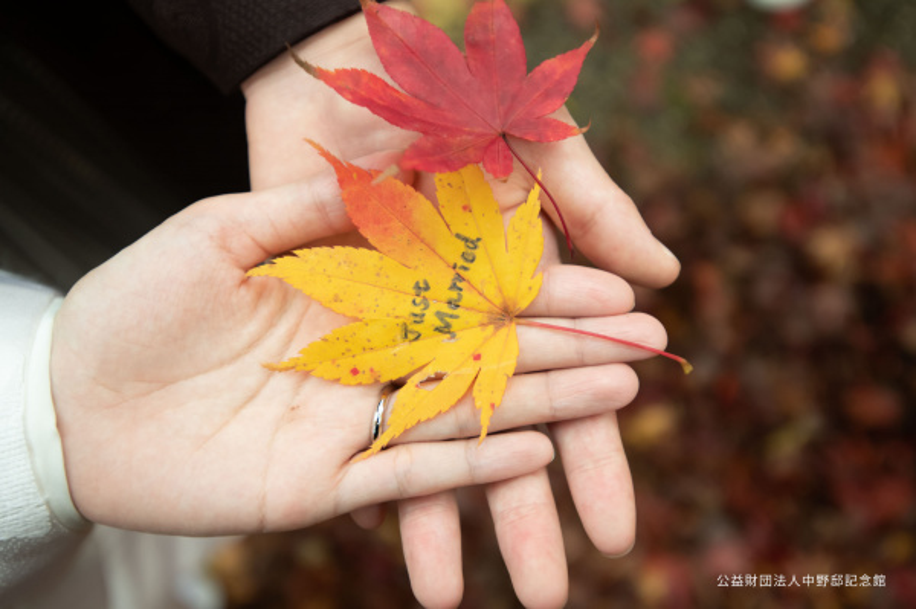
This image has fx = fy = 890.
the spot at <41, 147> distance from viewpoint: 0.305 m
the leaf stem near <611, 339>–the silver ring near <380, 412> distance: 0.069 m
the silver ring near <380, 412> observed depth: 0.256 m
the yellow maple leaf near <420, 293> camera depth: 0.247 m
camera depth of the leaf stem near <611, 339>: 0.252 m
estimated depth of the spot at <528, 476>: 0.258 m
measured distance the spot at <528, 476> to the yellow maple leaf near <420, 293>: 0.063 m
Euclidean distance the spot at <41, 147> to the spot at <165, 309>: 0.096 m
